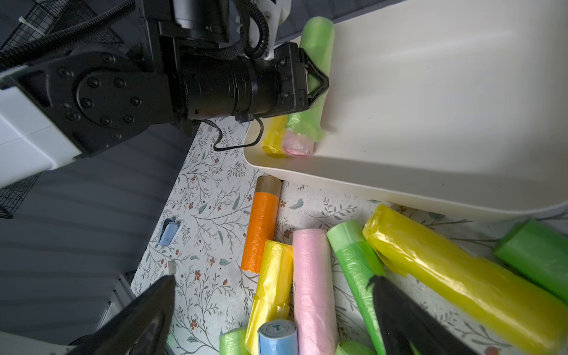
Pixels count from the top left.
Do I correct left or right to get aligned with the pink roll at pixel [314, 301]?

right

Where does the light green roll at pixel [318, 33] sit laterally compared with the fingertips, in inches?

right by 2.2 inches

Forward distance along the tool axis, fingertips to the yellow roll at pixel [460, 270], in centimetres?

6.1 centimetres

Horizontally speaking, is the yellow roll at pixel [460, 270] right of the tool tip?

yes

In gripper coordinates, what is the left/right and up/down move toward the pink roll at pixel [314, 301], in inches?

right by 1.8 inches, down by 5.4 inches

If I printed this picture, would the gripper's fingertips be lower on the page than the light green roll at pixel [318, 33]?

yes

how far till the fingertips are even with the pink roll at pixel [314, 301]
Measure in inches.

3.3 inches

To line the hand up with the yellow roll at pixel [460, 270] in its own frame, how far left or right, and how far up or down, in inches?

right by 6.4 inches, down by 2.5 inches

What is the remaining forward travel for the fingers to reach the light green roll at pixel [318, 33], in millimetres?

259 millimetres

